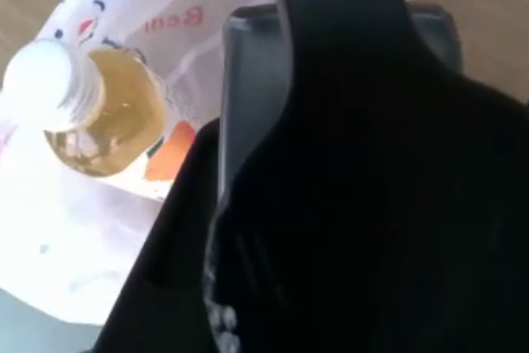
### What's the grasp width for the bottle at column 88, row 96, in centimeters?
About 7.1 cm, judging by the image.

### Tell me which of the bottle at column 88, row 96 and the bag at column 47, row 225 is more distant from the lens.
I'd go with the bag.

